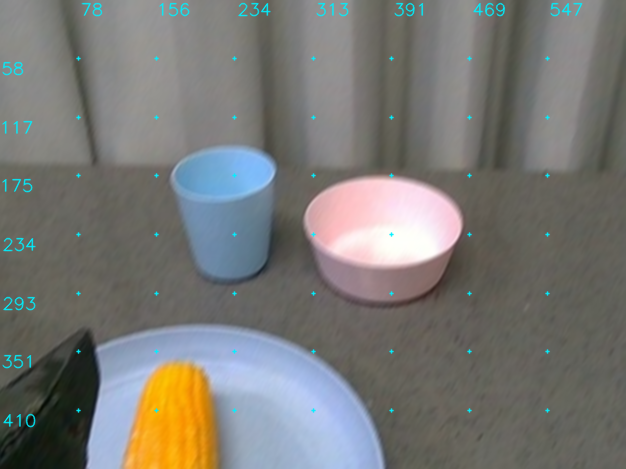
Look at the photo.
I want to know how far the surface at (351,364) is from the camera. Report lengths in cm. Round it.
around 49 cm

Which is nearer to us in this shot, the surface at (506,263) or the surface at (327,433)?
the surface at (327,433)

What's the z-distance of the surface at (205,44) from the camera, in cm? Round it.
around 64 cm

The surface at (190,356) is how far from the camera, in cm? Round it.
around 48 cm

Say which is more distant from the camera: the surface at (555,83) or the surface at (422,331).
the surface at (555,83)

